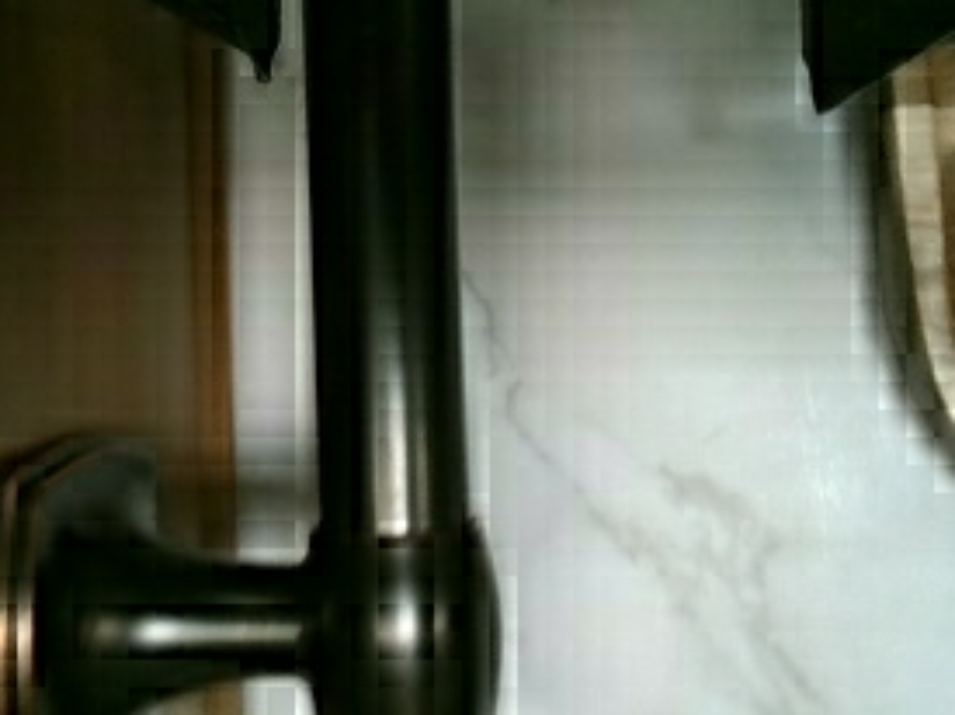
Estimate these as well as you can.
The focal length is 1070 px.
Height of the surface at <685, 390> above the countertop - 0.000 metres
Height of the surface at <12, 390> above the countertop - 0.097 metres
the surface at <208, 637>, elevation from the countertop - 0.087 metres
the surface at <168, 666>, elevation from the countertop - 0.089 metres
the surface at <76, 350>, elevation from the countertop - 0.077 metres
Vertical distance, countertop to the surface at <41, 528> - 0.098 metres
